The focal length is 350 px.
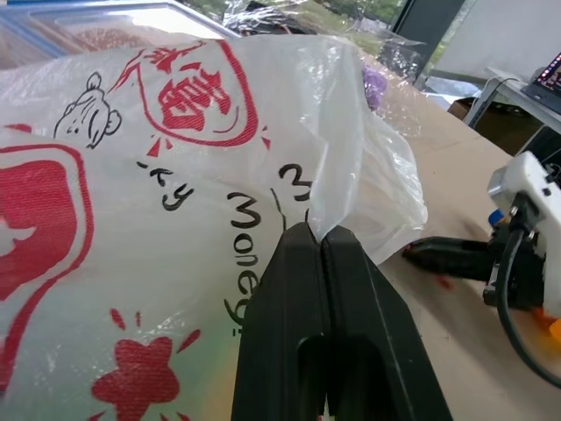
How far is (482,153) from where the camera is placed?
0.555 metres

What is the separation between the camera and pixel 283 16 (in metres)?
0.480

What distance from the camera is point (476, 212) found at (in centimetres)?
40.5

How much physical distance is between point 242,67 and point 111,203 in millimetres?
69

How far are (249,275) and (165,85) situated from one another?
0.087 meters

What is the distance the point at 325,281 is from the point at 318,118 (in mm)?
60

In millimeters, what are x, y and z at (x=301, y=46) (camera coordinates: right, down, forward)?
(8, -61, 125)

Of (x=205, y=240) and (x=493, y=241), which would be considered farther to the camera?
(x=493, y=241)

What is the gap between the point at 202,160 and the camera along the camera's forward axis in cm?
12.4

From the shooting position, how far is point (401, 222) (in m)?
0.121

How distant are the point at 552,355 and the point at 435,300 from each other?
0.102 m

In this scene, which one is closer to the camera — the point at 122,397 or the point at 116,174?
the point at 122,397

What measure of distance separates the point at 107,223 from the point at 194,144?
41mm

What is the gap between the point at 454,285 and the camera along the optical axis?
29.3cm

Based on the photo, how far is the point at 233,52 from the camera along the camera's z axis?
0.435ft

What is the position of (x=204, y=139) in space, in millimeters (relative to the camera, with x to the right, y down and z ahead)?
(-28, -27, 126)

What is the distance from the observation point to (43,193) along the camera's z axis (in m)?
0.121

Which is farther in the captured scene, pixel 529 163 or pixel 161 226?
pixel 529 163

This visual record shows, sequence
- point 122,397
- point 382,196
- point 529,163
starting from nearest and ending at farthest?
point 122,397 → point 382,196 → point 529,163

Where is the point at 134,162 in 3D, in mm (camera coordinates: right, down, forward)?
(-54, -18, 128)

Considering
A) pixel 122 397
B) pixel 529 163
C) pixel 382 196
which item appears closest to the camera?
pixel 122 397

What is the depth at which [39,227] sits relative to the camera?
0.115m

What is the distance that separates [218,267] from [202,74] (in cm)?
7.8
